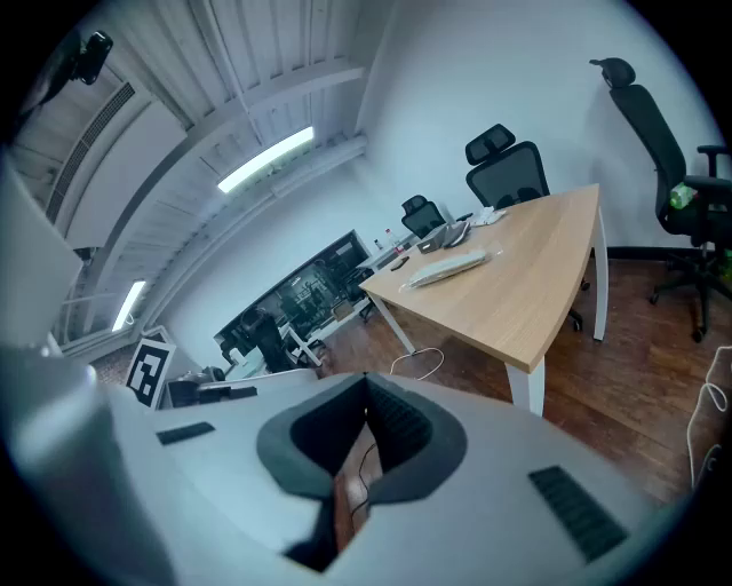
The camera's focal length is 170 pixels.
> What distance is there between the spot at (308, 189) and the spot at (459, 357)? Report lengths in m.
3.389
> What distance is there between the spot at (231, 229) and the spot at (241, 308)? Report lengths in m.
1.432
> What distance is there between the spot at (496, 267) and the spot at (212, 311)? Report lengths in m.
4.023
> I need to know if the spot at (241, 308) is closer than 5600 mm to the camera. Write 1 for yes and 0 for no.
1
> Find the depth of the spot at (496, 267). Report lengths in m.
0.374
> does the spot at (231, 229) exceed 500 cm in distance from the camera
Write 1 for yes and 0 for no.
0
